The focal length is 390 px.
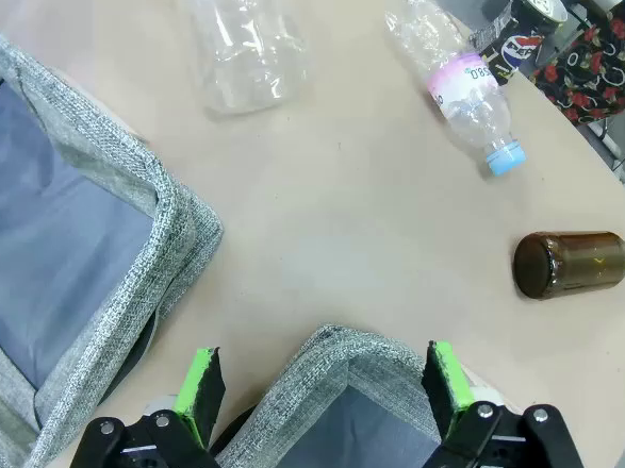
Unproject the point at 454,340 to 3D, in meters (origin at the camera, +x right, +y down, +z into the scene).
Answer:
(0.110, 0.082, 0.276)

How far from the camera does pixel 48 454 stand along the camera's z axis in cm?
14.6

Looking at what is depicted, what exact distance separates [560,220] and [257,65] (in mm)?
307

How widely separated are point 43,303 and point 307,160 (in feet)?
0.748

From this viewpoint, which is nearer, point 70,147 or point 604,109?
point 70,147

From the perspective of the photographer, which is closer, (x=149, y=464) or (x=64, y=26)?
(x=149, y=464)

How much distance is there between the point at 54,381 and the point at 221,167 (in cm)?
20.3

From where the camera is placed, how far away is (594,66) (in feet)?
2.072

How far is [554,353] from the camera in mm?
286

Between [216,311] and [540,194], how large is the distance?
0.297m

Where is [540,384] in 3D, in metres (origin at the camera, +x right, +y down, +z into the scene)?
(0.202, 0.132, 0.279)

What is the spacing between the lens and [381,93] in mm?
304

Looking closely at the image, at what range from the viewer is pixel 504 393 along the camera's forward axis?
10.79 inches

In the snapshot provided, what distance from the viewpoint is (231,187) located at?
27.3cm

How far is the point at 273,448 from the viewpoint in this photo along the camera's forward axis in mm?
233

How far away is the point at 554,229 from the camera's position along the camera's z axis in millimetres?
307

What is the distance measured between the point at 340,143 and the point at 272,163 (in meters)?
0.055

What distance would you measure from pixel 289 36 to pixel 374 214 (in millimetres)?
171

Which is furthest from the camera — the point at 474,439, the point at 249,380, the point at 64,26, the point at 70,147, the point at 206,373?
the point at 64,26

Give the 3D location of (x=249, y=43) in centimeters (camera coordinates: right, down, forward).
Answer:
(-5.3, -16.2, 29.6)

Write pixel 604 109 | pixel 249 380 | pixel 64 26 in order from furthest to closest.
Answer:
pixel 604 109
pixel 64 26
pixel 249 380

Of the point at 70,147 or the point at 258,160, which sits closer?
the point at 70,147

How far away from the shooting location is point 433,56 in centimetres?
27.7
